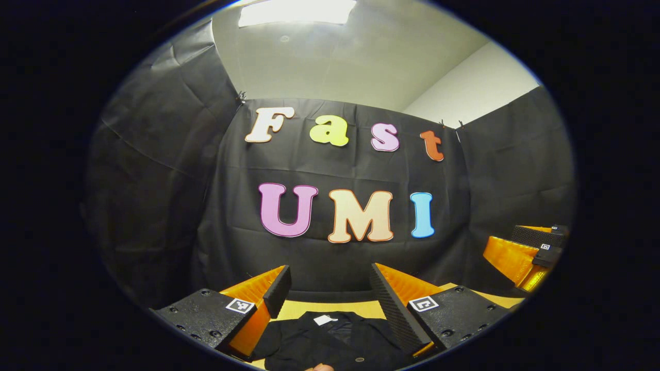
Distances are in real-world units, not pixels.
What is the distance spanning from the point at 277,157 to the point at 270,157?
3.7 centimetres

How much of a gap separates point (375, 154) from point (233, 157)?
824 millimetres

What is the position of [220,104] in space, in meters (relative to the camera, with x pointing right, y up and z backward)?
(-0.649, 0.559, -0.693)

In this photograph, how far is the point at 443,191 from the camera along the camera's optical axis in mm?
815

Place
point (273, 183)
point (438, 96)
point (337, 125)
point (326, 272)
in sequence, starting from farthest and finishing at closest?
point (438, 96), point (337, 125), point (273, 183), point (326, 272)

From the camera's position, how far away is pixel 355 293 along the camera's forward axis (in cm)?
67.2

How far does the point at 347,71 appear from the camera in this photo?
5.384ft

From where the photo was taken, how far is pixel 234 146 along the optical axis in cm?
85.8

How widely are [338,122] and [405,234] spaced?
2.675 feet

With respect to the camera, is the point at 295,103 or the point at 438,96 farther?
the point at 438,96

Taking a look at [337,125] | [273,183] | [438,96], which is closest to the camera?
[273,183]

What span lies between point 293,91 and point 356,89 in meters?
0.94

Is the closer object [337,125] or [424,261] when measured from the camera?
[424,261]

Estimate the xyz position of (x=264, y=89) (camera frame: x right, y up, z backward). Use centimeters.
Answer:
(-99.6, 169.3, -191.8)

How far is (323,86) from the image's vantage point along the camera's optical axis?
1.94 metres

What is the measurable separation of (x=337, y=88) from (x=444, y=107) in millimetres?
1510

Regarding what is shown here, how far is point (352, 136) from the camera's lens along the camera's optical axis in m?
0.90

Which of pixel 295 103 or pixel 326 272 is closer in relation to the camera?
pixel 326 272

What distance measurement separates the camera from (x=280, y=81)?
180.4 centimetres

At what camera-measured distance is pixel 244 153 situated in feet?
2.77

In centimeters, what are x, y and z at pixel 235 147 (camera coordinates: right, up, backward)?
(-57.8, 27.6, -85.5)

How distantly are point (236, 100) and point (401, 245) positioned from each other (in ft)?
4.80

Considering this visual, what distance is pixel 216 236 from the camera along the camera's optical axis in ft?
2.31
